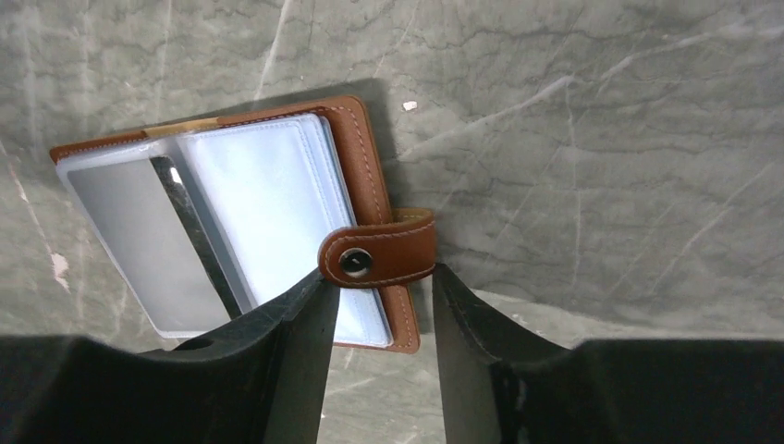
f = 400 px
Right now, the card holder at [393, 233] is 2.9 cm from the gripper tips.
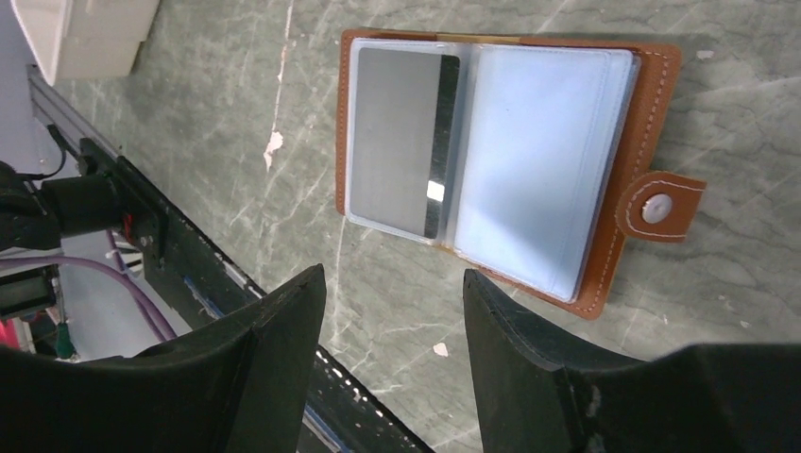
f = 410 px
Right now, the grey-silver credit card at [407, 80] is 9.4 cm from the gripper tips.
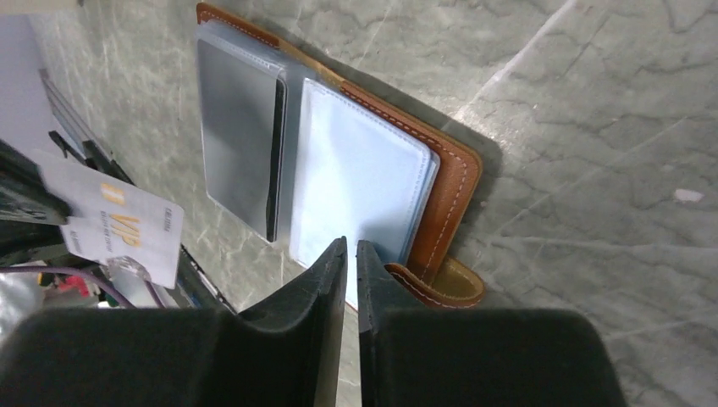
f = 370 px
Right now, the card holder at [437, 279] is 3.8 cm from the gripper tips.
